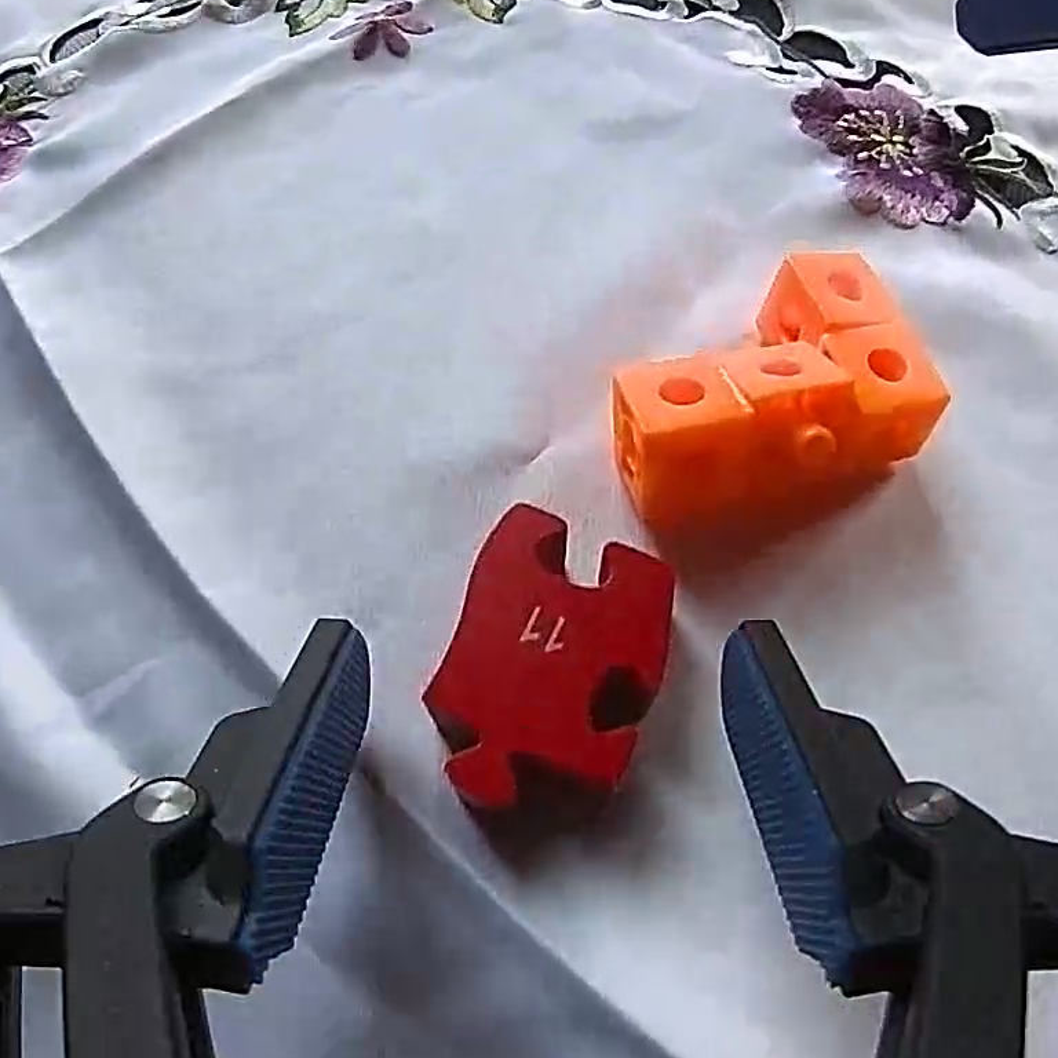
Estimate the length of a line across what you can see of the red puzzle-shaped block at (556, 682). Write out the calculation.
Physical size ≈ 3.1 cm
Opposite edges: (449, 641), (644, 717)
Size in pixels = √((644 − 449)² + (717 − 641)²) = 209 px
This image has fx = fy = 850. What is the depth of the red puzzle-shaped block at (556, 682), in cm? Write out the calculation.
Depth = focal length × physical size / size in pixels = 850 × 3.1 / 209 = 12.6 cm
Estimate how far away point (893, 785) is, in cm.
7.9
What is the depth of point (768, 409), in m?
0.135
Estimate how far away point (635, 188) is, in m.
0.196
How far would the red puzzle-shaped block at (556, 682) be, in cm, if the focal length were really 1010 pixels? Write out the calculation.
Depth = focal length × physical size / size in pixels = 1010 × 3.1 / 209 = 15.0 cm
